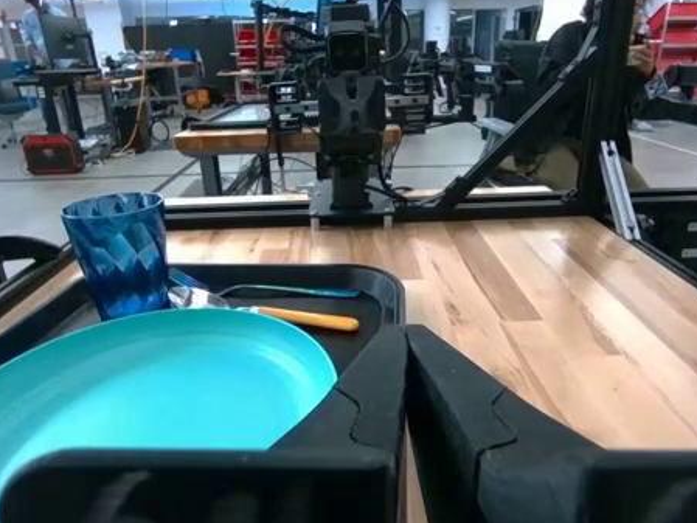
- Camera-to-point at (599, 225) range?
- It's about 714 mm away.
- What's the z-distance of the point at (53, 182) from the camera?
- The point at (53, 182) sits about 4504 mm away.
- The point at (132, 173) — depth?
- Maybe 4689 mm.
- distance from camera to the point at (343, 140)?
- I'd estimate 714 mm.
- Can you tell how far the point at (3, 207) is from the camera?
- Close to 3834 mm.
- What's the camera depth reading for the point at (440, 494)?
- It's roughly 77 mm from the lens.
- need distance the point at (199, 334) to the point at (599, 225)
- Roughly 575 mm in a straight line.
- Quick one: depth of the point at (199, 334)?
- 439 mm from the camera.
